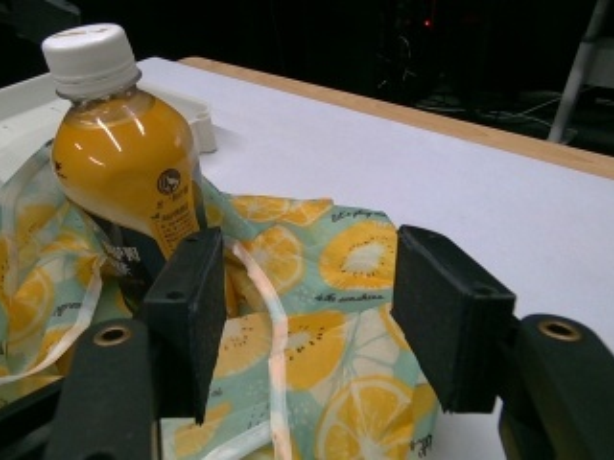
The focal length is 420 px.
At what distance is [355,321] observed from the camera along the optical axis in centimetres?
16.6

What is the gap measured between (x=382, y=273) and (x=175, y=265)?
140mm

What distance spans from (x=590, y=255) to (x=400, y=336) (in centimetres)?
19.6

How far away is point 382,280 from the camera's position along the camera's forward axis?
203 mm

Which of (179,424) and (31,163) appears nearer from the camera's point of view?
(179,424)

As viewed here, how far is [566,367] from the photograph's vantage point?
5.9 centimetres

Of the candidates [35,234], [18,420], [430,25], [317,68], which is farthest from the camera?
[430,25]

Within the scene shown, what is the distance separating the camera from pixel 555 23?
1670 mm

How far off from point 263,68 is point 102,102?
1.54 metres

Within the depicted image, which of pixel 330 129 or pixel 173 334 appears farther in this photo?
pixel 330 129

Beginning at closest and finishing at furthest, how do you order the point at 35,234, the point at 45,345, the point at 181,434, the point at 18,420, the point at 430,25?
the point at 18,420 → the point at 181,434 → the point at 45,345 → the point at 35,234 → the point at 430,25

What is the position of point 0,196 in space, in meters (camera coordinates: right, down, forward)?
(-0.166, -0.018, 0.213)

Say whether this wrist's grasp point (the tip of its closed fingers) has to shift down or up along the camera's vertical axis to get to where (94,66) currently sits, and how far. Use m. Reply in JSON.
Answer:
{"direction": "up", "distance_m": 0.064}

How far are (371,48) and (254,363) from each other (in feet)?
5.19

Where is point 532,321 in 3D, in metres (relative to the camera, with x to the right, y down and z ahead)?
(0.036, 0.015, 0.070)

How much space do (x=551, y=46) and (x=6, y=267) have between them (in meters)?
2.05

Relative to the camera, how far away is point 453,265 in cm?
8.1

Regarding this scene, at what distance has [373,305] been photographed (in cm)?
18.0

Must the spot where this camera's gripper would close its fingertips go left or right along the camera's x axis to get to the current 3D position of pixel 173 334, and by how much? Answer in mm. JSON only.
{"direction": "left", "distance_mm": 22}

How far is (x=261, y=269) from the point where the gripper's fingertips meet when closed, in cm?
10.6

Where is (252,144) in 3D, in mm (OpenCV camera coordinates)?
(-56, -87, 423)

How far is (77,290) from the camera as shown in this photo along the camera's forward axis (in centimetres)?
20.7

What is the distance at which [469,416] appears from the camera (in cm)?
20.4

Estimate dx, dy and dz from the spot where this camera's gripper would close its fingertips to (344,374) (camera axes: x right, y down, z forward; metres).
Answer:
(0.013, 0.045, 0.037)

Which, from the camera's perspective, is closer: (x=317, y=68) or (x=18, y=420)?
(x=18, y=420)

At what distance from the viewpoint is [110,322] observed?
67 mm

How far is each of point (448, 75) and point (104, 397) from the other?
2.15 m
